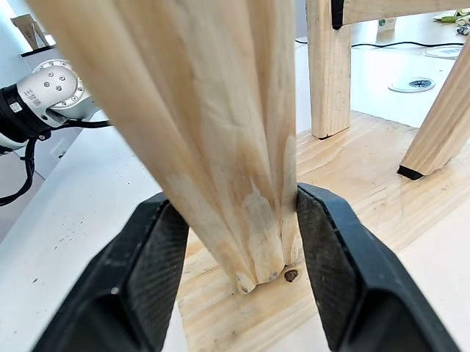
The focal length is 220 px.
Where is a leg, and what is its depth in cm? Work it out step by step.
Pixel: (328, 44)
Endpoints: (309, 69), (349, 67)
Span in pixels = √((349 − 309)² + (69 − 67)²) = 40 px
Actual span ≈ 4.0 cm
Depth = focal length × actual span / span in pixels = 220 × 4.0 / 40 = 22.0 cm
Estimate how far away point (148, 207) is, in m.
0.071
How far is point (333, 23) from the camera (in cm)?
20.2
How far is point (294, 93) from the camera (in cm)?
6.6
